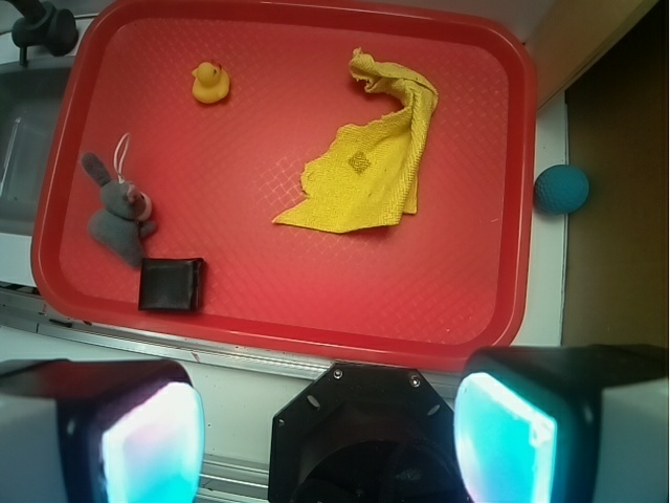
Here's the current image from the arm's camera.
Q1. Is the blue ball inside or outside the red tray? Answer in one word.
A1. Outside

Q2. How far is the duck at (209, 82) from me, looking through this camera? Reply in plain English.
A2. The duck at (209, 82) sits 296mm from the camera.

Q3. I want to know how far the point at (198, 228) is from the duck at (209, 82). Reply in plain English.
A3. distance from the point at (198, 228) to the duck at (209, 82) is roughly 129mm

Q4. what's the real distance the point at (223, 162) to the point at (265, 349)
Reply in plain English.
A4. Measured in 3D, the distance from the point at (223, 162) to the point at (265, 349) is 164mm.

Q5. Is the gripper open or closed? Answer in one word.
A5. Open

Q6. Estimate the distance between the camera and the point at (21, 224). Reply in plain English.
A6. Along the camera's viewing axis, the point at (21, 224) is 319mm out.

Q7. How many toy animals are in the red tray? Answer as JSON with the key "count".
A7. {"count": 2}

